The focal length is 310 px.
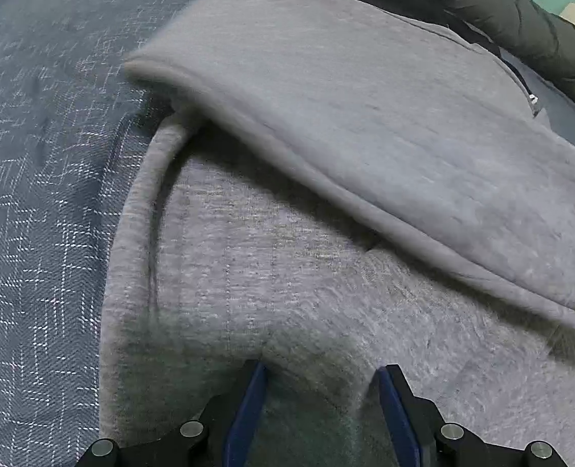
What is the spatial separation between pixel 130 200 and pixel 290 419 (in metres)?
0.098

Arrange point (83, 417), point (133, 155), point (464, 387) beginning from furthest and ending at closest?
point (133, 155) > point (464, 387) > point (83, 417)

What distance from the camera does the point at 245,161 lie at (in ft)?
0.444

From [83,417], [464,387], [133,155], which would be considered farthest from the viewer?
[133,155]

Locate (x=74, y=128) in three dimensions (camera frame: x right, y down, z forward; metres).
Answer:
(-0.113, -0.060, 0.132)

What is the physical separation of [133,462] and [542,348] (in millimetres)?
190

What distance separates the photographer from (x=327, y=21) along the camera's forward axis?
0.220m

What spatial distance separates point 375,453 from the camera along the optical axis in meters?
0.090

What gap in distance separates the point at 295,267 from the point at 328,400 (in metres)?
0.051

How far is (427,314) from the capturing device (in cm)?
11.5

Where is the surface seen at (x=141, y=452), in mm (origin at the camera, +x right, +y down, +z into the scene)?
(-40, 54, 60)

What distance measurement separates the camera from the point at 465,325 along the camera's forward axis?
11.6 centimetres

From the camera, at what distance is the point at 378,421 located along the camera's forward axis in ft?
0.313

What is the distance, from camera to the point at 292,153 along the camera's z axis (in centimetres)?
12.1

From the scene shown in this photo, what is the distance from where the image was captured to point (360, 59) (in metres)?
0.199

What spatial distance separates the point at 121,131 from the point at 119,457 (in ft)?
0.462

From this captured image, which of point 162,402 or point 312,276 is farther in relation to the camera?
point 312,276

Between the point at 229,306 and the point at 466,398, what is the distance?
106 mm

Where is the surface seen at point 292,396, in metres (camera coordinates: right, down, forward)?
(0.001, 0.055, 0.097)

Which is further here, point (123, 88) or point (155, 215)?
point (123, 88)

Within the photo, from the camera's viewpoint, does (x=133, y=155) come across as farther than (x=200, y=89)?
Yes

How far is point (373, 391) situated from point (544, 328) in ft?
0.371

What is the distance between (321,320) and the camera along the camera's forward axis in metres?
0.109
